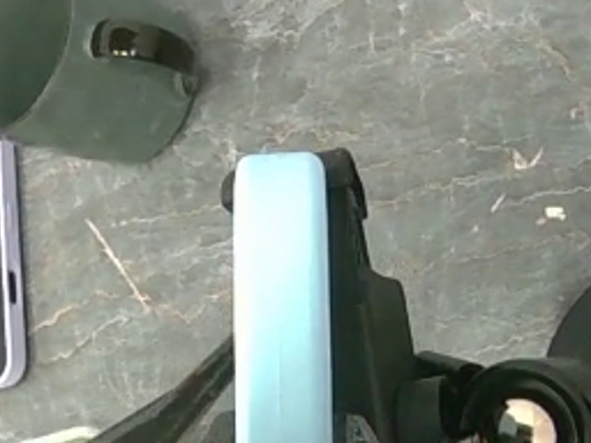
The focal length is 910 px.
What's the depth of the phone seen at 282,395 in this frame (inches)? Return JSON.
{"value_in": 4.4}
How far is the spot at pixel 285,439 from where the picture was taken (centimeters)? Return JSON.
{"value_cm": 10.9}
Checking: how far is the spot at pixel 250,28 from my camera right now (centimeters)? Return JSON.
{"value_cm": 43.9}
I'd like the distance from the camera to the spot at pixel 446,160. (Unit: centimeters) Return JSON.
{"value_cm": 36.8}
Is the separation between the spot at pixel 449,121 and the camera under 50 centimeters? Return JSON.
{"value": true}
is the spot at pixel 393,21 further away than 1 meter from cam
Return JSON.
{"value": false}
